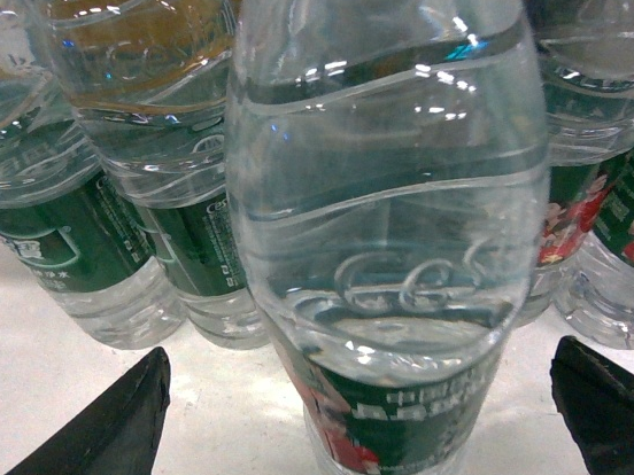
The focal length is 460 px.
Depth check: which is nearer the camera, the surface at (628, 247) or the surface at (137, 20)?
That would be the surface at (137, 20).

Tell me the distance from the camera to the white shelf near (43, 418). Round it.
9 inches or so.

how far away is the surface at (142, 449) from the camera in this shot
Round it.
The surface at (142, 449) sits about 3 inches away.

Which one is more distant from the lens: the surface at (9, 287) or the surface at (30, 74)?
The surface at (9, 287), it's more distant.

Is the surface at (171, 216) at less than 10 inches from the camera? Return a boolean.
True

If I'm looking through this camera, how far away is the surface at (131, 337)? Round it.
The surface at (131, 337) sits about 10 inches away.

